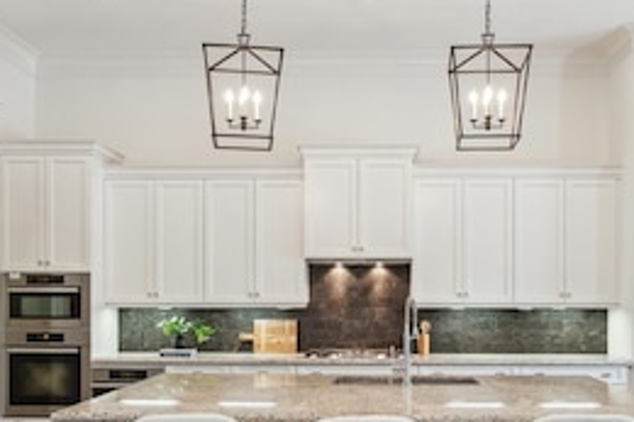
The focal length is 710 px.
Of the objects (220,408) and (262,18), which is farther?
(262,18)

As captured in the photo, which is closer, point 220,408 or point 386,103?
point 220,408

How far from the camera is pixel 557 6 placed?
5.40m

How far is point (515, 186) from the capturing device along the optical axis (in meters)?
6.01

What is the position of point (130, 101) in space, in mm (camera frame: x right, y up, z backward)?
(-1673, 950, -6775)

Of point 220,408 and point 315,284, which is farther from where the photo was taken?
point 315,284

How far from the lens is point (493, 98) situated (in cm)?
370

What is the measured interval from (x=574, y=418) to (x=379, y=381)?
57.8 inches

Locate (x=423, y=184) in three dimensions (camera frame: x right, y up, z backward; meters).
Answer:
(0.91, 0.20, -6.08)

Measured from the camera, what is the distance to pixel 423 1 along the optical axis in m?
5.37

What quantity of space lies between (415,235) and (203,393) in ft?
9.55

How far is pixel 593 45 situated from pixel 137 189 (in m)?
4.08

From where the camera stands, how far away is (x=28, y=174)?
602 cm

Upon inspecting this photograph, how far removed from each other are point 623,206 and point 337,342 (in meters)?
2.68

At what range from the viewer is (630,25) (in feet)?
18.8

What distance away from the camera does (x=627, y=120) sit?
584 centimetres

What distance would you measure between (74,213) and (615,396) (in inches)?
172

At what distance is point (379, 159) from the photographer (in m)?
6.03

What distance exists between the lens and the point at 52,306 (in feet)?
19.2

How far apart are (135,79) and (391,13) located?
99.5 inches

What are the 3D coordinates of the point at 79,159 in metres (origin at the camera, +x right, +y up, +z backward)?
(-1.91, 0.38, -6.01)
